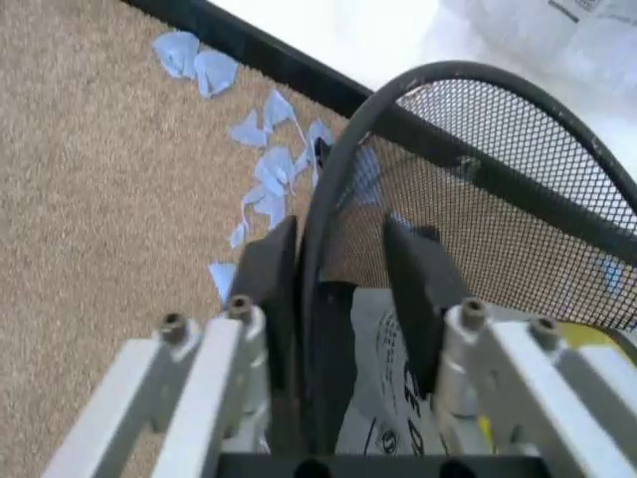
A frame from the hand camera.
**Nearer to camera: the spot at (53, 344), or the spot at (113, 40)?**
The spot at (53, 344)

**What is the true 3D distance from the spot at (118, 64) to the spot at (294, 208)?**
Approx. 25.8 centimetres

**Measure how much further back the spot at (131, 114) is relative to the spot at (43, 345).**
Approx. 8.3 centimetres

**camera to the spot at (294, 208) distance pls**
Approx. 42.3 centimetres

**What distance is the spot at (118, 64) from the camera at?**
Approx. 40.1 centimetres

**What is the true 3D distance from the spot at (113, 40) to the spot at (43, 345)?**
Approx. 28.4 centimetres

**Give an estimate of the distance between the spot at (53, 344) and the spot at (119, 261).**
Approx. 8.1 centimetres

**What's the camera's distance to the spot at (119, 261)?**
Approx. 34.5 centimetres

